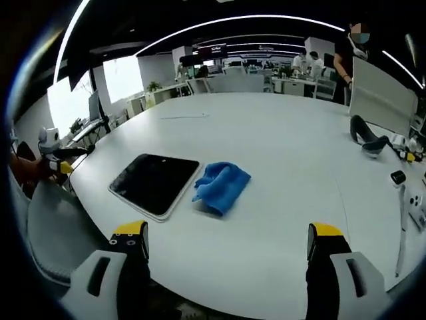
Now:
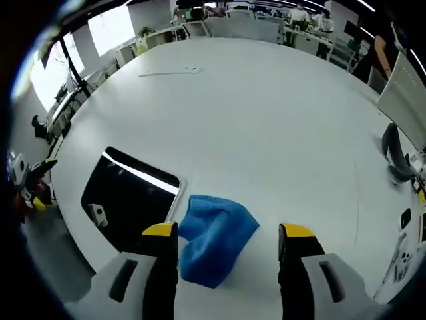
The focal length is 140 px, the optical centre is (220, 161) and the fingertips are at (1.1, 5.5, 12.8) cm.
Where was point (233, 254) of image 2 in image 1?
[235, 194]
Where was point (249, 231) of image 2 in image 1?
[245, 180]
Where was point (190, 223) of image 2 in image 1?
[205, 179]
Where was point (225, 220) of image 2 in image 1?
[228, 171]
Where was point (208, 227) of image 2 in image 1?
[217, 177]
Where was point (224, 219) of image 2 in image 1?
[228, 170]
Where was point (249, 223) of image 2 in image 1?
[244, 175]
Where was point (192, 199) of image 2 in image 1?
[207, 165]
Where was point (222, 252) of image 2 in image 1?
[227, 188]
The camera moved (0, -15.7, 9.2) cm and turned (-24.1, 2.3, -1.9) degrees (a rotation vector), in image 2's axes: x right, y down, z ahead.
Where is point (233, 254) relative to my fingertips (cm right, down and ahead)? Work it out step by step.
Same point in image 1: (235, 194)
Lens distortion: too large to triangulate
Depth by eye ≈ 14.4 cm
Right of the camera ≈ 1.5 cm
Down from the camera ≈ 11.4 cm
From the fingertips = (right, down, depth) − fingertips = (1.5, 11.4, 14.4) − (1.1, 5.5, 12.8) = (0.4, 5.9, 1.6) cm
Would closing now pinch that exact spot? no
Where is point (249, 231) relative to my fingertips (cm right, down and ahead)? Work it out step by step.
Same point in image 1: (245, 180)
Lens distortion: too large to triangulate
Depth by eye ≈ 15.8 cm
Right of the camera ≈ 3.7 cm
Down from the camera ≈ 8.8 cm
From the fingertips = (right, down, depth) − fingertips = (3.7, 8.8, 15.8) − (1.1, 5.5, 12.8) = (2.6, 3.3, 3.0) cm
Would closing now pinch that exact spot? no
